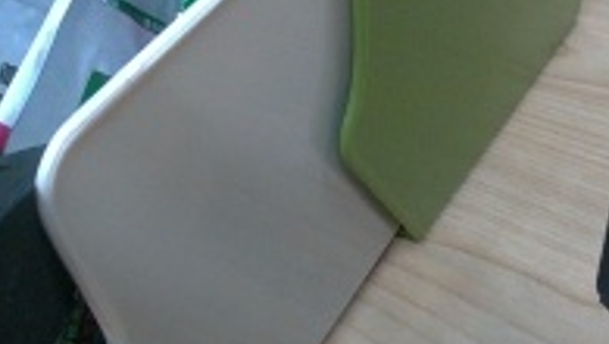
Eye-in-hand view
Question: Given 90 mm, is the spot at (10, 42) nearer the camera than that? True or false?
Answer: false

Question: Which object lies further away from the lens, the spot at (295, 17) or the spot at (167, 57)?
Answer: the spot at (295, 17)

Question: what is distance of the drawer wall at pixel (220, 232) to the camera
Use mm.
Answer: approximately 102 mm

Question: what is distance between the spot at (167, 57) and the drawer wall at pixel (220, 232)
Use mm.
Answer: approximately 30 mm

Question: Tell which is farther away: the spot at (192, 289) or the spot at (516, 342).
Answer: the spot at (516, 342)

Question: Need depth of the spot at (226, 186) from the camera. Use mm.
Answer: approximately 100 mm

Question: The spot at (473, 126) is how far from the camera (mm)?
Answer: approximately 198 mm

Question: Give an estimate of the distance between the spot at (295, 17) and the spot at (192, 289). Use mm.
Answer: approximately 47 mm

